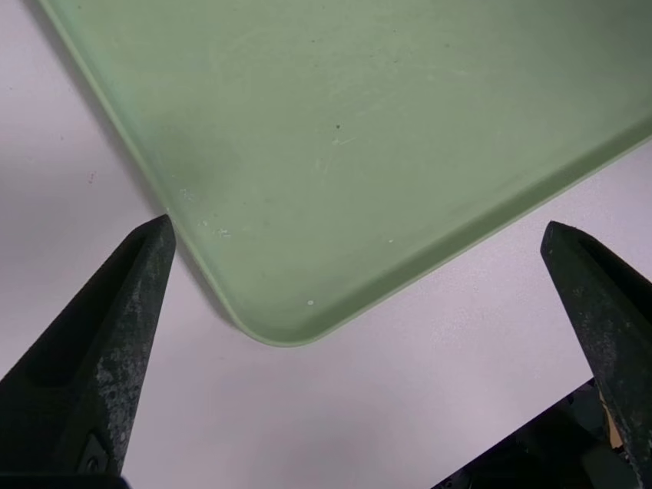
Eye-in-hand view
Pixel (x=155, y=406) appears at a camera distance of 245 mm.
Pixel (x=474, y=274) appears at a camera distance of 285 mm.
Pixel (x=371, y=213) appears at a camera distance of 255 mm.
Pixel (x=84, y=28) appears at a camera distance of 199 mm.
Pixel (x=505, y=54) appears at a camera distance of 259 mm.
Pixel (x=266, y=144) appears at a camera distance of 231 mm.
